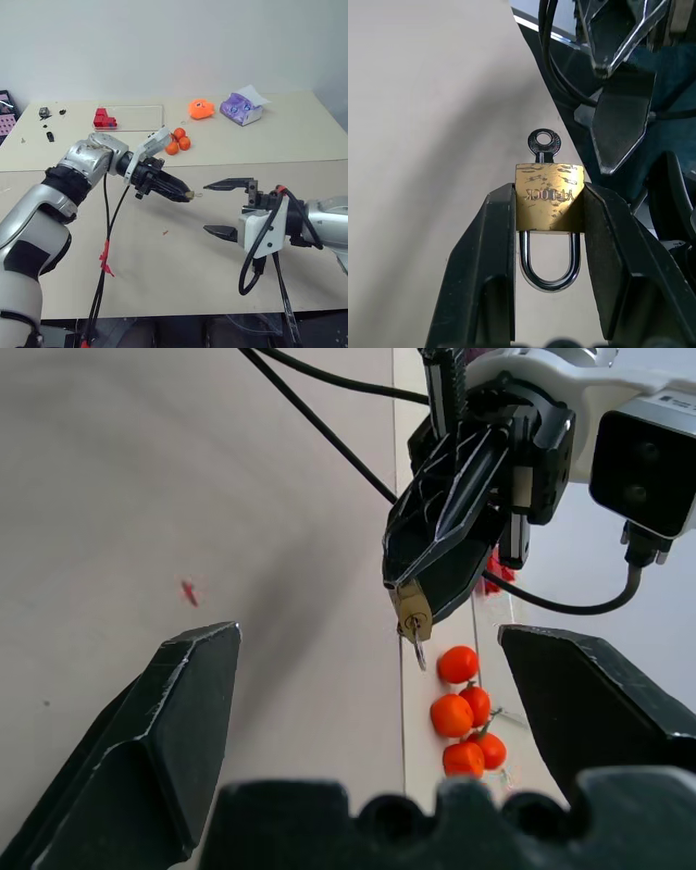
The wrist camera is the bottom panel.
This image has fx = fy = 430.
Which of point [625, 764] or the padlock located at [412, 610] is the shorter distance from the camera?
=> point [625, 764]
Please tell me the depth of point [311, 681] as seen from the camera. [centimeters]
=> 28.4 cm
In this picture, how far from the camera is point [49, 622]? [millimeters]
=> 172 mm
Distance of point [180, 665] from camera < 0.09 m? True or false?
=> true
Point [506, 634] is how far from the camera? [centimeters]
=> 10.4 cm
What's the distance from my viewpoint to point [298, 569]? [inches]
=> 12.0 in
